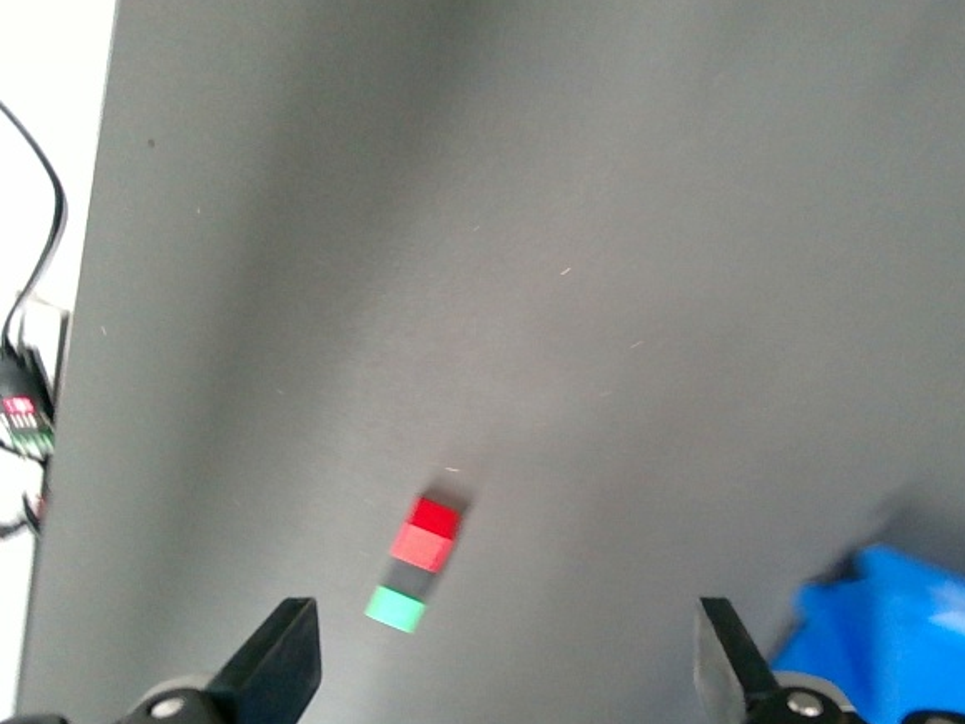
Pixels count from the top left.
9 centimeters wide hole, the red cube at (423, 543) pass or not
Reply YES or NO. YES
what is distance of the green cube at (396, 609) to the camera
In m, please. 0.543 meters
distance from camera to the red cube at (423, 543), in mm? 480 millimeters
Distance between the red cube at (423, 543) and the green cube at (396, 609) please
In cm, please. 10.1 centimeters
